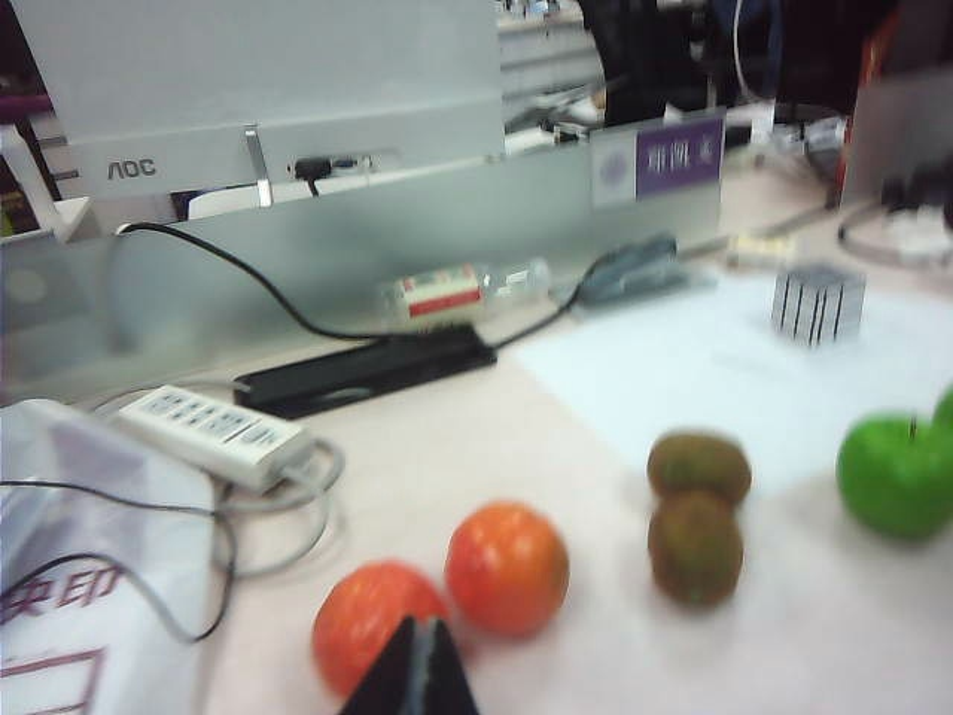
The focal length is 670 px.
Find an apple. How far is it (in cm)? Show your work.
Position in the image: (894, 474)
Edges: (894, 414), (894, 535)
Span in pixels = 535 - 414 = 121 px
True span: about 8.0 cm
Distance from the camera = focal length * true span / span in pixels = 670 * 8.0 / 121 = 44.3 cm
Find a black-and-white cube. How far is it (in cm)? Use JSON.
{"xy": [818, 303], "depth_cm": 64.8}
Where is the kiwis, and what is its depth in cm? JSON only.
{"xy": [696, 547], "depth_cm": 41.1}
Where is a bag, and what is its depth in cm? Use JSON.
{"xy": [75, 566], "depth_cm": 46.0}
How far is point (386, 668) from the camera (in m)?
0.083
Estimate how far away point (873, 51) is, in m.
0.925
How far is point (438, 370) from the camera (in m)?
0.696
